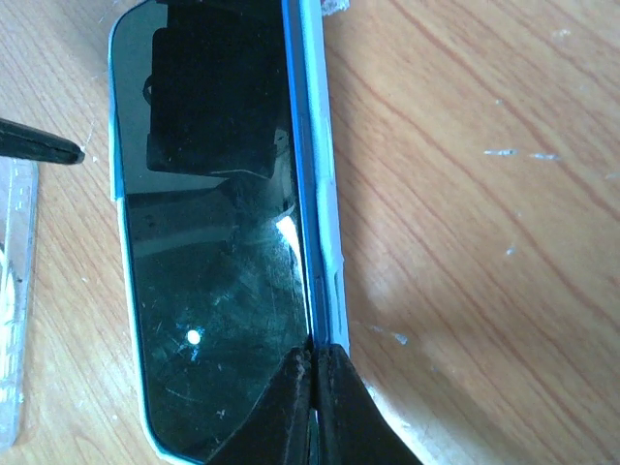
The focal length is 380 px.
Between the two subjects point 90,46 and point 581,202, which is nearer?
point 581,202

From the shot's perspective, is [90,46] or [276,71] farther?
[90,46]

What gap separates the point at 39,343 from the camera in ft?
0.524

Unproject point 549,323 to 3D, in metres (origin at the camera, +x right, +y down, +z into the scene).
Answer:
(0.049, 0.019, 0.076)

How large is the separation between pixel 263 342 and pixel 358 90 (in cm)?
6.7

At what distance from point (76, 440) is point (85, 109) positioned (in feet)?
0.427

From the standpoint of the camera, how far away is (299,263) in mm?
92

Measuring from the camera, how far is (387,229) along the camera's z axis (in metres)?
0.090

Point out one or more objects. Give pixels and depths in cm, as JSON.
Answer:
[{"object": "phone", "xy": [213, 242], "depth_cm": 10.3}, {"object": "case wall", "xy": [327, 213], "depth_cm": 9.1}]

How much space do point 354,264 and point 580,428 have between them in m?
0.056

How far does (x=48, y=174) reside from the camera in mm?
151

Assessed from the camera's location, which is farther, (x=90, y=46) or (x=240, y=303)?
(x=90, y=46)

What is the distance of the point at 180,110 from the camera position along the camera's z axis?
0.106 meters

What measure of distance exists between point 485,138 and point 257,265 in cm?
6.1

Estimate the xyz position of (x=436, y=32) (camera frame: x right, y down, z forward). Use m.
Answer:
(0.028, -0.044, 0.083)

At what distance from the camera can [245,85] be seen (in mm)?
96

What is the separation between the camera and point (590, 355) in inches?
2.87

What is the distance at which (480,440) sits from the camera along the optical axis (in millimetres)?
83
